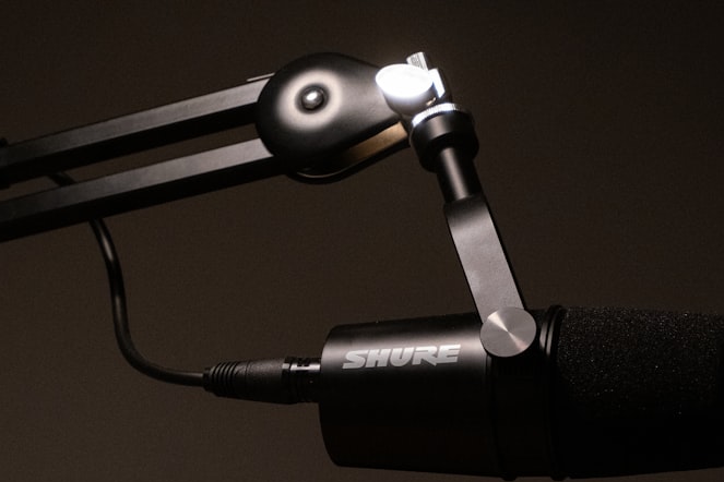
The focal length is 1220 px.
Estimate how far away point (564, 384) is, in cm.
40.6
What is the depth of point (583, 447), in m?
0.410
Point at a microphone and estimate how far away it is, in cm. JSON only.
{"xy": [520, 398], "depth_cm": 40.3}
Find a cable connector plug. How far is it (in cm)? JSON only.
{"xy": [265, 380], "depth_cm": 45.4}
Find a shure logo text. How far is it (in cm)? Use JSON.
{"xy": [402, 357], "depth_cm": 42.2}
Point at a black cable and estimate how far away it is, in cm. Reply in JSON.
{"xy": [123, 305], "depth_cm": 50.7}
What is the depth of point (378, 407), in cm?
42.4
